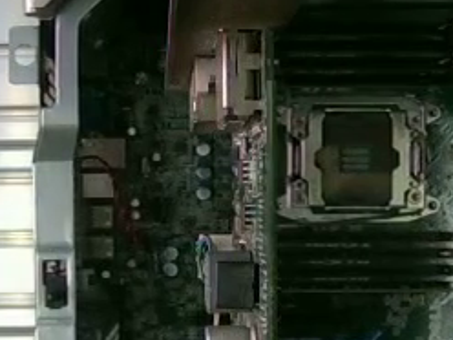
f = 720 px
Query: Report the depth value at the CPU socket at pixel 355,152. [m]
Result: 0.432 m
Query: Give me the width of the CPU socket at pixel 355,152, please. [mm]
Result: 82 mm
